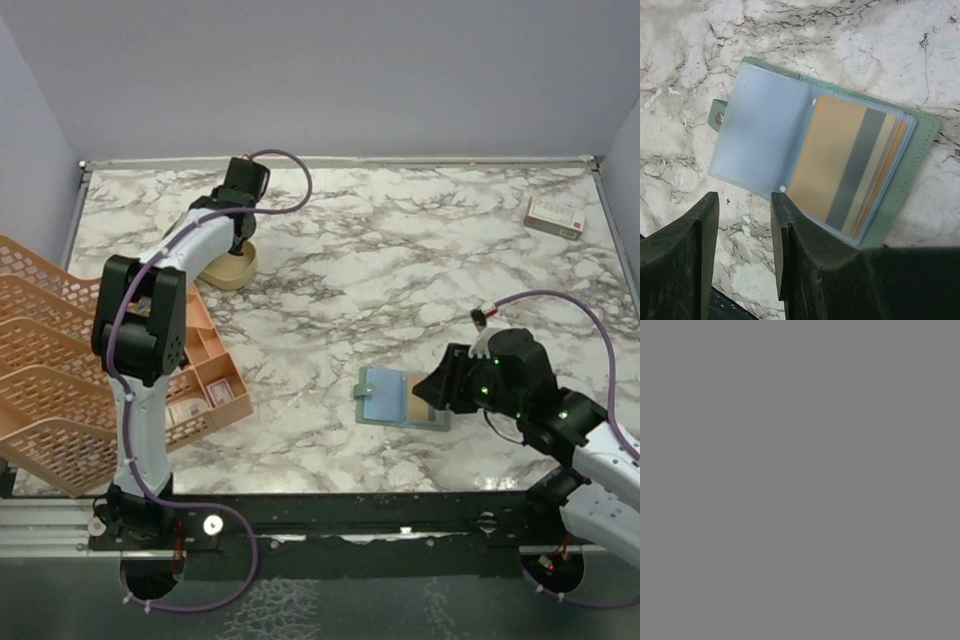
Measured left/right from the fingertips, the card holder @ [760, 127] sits 0.009 m to the right.
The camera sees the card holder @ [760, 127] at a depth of 0.228 m.
